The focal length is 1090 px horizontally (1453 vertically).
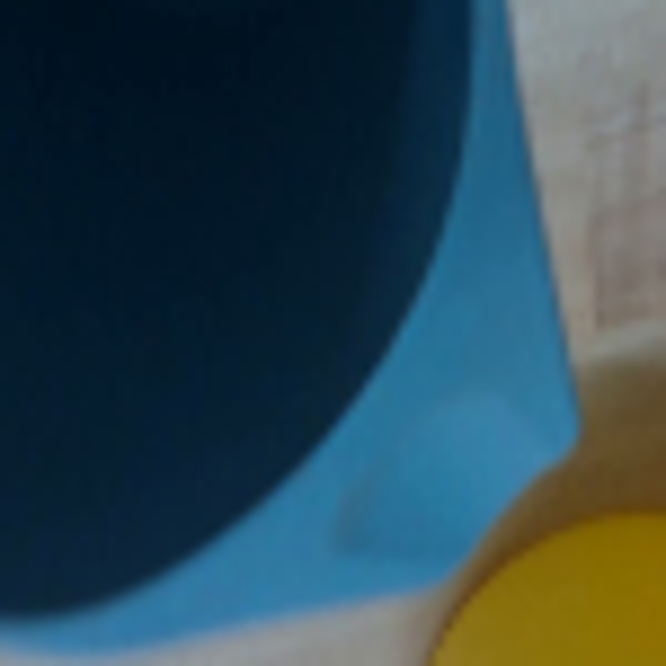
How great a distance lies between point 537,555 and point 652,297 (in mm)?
44

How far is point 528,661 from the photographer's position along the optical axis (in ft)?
0.614

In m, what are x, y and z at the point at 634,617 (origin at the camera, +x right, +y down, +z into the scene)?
(0.052, 0.036, 0.183)

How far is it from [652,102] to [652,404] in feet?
0.145

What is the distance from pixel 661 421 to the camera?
196mm

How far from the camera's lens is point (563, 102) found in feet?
0.567

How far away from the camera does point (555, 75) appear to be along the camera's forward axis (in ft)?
0.561

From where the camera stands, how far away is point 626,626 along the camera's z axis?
0.182 meters

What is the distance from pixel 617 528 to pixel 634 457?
0.42 inches

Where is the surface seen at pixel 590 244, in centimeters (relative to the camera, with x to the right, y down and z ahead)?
(4.3, -1.1, 18.3)

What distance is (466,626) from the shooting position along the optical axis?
20.8 cm

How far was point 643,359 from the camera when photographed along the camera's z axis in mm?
191

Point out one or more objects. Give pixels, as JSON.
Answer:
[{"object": "blue cup", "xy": [190, 226]}]

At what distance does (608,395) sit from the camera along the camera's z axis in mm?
195

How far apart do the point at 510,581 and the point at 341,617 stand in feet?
0.116
